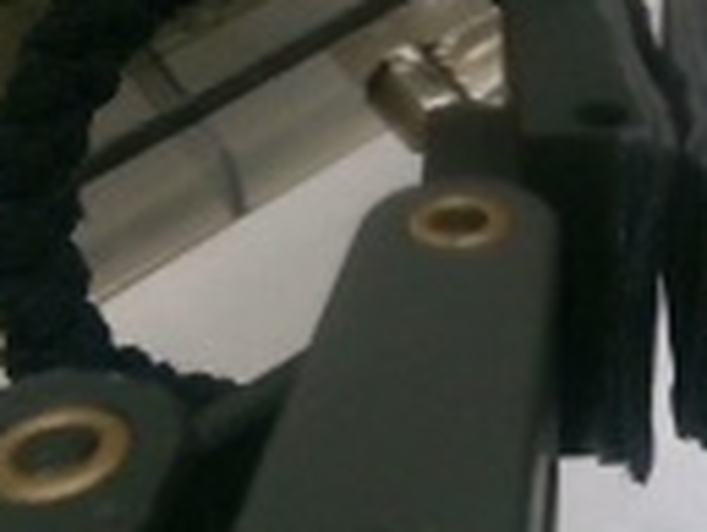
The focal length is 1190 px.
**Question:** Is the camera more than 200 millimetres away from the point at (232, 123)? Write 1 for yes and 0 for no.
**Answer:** 0

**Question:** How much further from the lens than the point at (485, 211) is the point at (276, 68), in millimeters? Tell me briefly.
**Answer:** Looks like 49 millimetres.

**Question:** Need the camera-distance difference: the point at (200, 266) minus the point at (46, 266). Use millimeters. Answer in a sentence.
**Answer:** It's 115 millimetres farther away.

